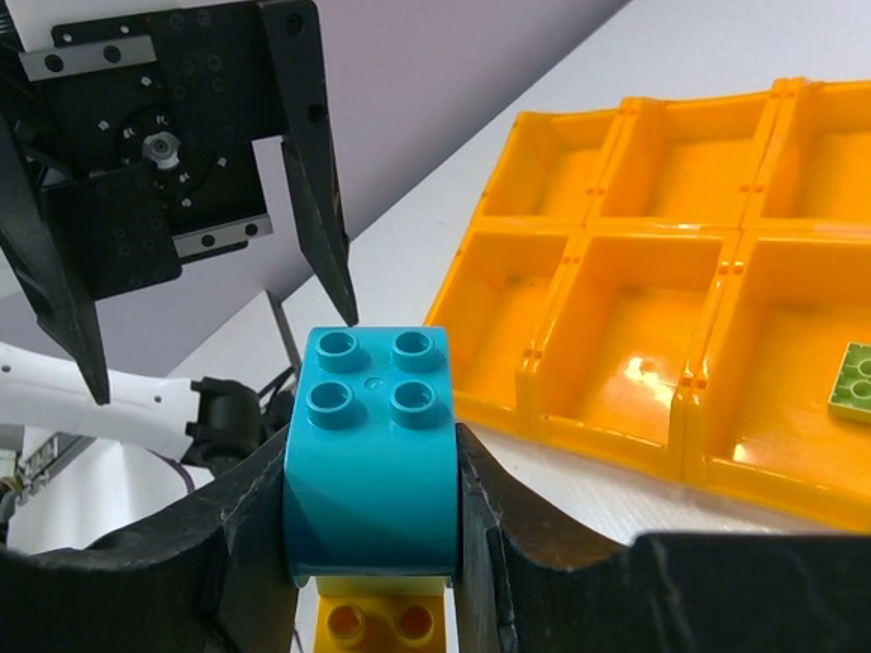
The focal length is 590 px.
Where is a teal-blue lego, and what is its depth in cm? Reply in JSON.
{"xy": [370, 447], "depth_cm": 10.7}
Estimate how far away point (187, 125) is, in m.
0.233
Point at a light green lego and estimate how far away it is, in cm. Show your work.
Location: (849, 402)
Edge pixels: (849, 343), (849, 419)
Size in the image = 419 - 343 = 76 px
True size: about 5.2 cm
Depth = focal length * true size / size in the image = 590 * 5.2 / 76 = 40.4 cm
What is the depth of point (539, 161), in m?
0.627
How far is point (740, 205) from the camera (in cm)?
42.2
